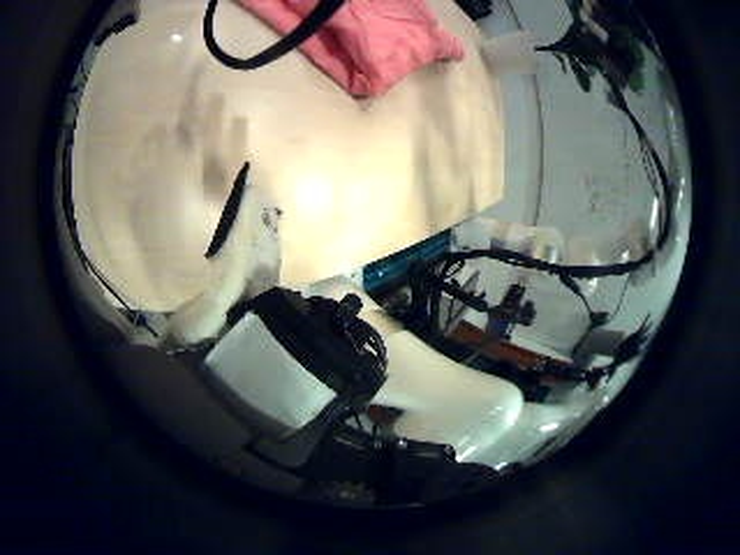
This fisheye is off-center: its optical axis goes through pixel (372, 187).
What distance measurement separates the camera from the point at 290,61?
0.169m

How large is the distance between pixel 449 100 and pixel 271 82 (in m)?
0.367

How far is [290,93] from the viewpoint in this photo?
17.7 cm

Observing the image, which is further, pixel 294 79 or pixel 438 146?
pixel 438 146

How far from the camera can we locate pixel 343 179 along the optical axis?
0.231 m

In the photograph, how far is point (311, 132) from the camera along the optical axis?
0.199 meters

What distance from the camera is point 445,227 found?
0.396 m

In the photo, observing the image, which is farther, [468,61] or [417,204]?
[468,61]

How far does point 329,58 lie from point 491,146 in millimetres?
600

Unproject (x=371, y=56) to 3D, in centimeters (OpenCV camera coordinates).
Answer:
(-0.2, -14.5, 16.6)

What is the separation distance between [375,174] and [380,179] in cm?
1.2

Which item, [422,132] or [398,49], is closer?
[398,49]

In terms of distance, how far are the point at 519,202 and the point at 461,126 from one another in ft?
3.172

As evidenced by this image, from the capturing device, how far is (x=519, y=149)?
2.979 feet

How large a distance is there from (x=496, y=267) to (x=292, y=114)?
1.547 m

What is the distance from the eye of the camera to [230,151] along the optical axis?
0.148m

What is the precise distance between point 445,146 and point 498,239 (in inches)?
11.60

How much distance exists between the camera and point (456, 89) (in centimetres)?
38.1

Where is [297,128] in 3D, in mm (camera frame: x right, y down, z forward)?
(-88, -69, 188)

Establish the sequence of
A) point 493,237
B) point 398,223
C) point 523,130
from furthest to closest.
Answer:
1. point 523,130
2. point 493,237
3. point 398,223

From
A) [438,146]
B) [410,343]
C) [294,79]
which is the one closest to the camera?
[410,343]

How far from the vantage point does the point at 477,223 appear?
465 millimetres

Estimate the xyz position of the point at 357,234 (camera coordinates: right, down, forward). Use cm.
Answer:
(-2.3, 7.0, 25.3)
